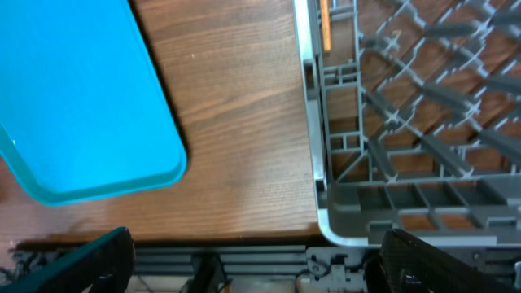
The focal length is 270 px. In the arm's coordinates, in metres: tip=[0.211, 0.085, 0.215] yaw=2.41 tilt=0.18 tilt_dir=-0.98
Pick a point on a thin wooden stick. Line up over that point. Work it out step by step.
Thin wooden stick: pixel (324, 27)
Spot straight below the gripper: (293, 103)
Error right in the image ≈ 0.026 m
Error up in the image ≈ 0.079 m
Image right, in the arm's axes = (cos(yaw), sin(yaw)) = (cos(2.41), sin(2.41)) = (-0.744, 0.668)
Image up, in the arm's axes = (-sin(yaw), cos(yaw)) = (-0.668, -0.744)
Move = error right × image right + error up × image up = 0.026 × (-0.744, 0.668) + 0.079 × (-0.668, -0.744) = (-0.072, -0.041) m
New position = tip + move = (0.211, 0.085) + (-0.072, -0.041) = (0.139, 0.044) m
Distance to move = √((-0.072)² + (-0.041)²) = 0.083 m
Already lined up (within 0.02 m)? 0.083 ≥ 0.02, so no
